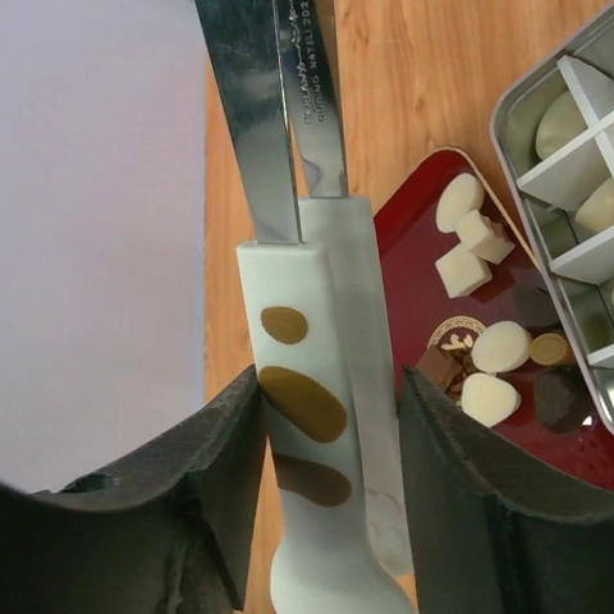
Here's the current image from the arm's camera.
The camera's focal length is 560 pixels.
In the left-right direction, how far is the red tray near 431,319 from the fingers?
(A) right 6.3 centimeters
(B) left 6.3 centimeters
A
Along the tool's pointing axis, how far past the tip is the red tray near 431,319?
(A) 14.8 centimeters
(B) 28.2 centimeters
A
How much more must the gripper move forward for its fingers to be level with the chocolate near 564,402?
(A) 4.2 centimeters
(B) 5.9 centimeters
B
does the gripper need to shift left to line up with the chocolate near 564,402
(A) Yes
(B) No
B
